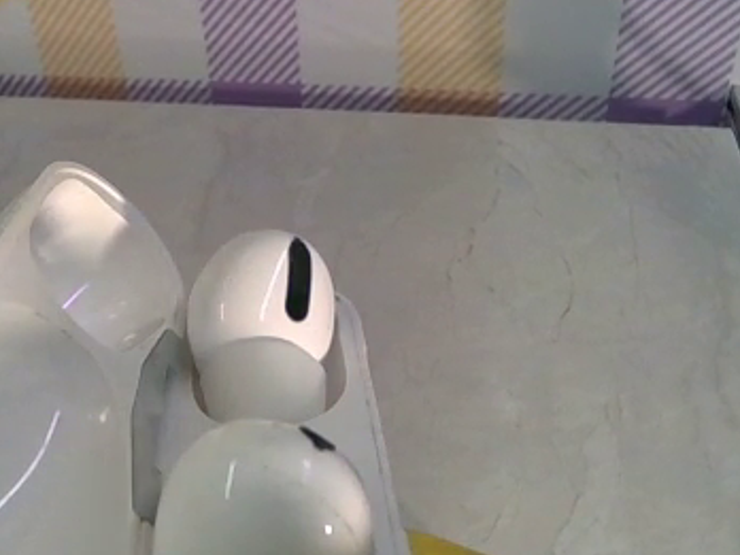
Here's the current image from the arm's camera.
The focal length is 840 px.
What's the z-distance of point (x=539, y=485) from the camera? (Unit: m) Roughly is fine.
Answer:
0.37 meters
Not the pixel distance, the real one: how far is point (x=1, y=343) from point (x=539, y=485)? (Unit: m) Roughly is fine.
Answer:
0.34 meters
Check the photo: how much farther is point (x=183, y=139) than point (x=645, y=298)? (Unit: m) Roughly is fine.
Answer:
0.17 meters
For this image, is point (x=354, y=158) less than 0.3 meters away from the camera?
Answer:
No
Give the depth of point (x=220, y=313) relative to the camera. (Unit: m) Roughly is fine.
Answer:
0.08 meters
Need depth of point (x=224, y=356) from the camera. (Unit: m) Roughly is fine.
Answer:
0.08 meters
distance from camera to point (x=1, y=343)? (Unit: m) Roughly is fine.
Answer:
0.06 meters
